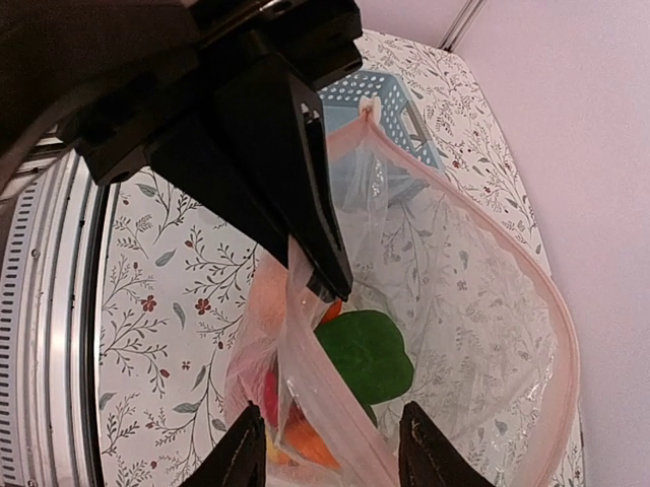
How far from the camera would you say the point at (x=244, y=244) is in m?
0.410 metres
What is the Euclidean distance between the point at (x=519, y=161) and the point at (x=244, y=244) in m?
0.576 metres
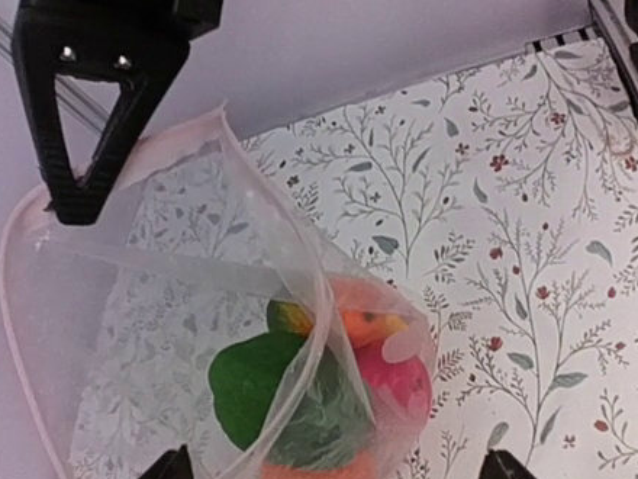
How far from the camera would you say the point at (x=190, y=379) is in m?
0.522 metres
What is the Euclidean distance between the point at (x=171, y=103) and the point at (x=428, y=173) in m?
0.418 metres
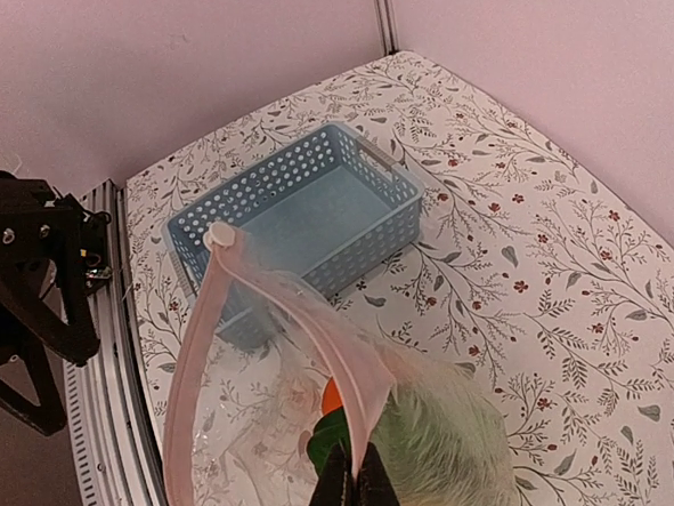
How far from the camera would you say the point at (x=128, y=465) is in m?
0.386 metres
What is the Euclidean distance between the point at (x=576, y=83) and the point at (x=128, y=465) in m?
0.792 metres
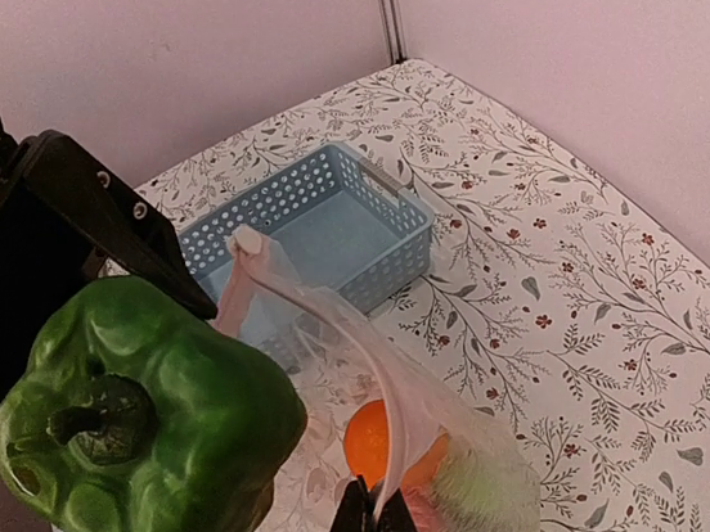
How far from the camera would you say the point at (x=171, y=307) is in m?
0.091 metres
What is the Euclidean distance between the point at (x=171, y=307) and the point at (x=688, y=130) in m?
0.538 metres
